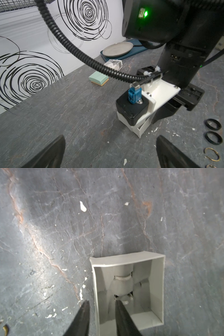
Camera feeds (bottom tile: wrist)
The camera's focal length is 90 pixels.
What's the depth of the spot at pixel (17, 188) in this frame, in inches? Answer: Around 3.4 inches.
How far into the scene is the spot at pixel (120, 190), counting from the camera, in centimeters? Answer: Around 11.6 centimeters.
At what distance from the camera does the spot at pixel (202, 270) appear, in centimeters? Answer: Around 16.3 centimeters.
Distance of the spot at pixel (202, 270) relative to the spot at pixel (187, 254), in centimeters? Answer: Around 4.0 centimeters.
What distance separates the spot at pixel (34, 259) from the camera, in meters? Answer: Around 0.096 meters.
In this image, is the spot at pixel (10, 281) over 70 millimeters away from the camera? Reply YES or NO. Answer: YES.
